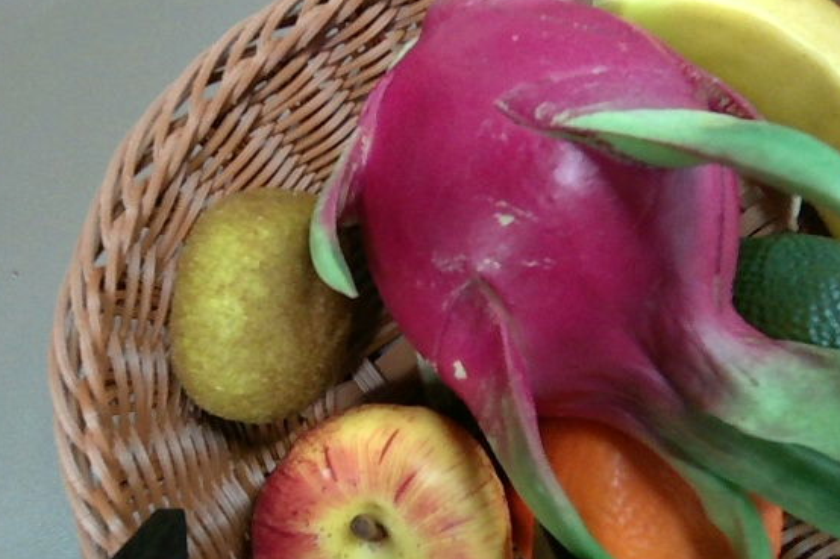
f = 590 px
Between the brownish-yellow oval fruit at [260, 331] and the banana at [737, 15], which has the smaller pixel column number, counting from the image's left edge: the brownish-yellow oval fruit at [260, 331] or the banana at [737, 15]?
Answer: the brownish-yellow oval fruit
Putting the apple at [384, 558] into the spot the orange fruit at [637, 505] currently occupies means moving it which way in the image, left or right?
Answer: right
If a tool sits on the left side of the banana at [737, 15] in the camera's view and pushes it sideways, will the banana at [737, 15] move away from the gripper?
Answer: yes
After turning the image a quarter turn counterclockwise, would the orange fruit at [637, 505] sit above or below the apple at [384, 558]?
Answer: above
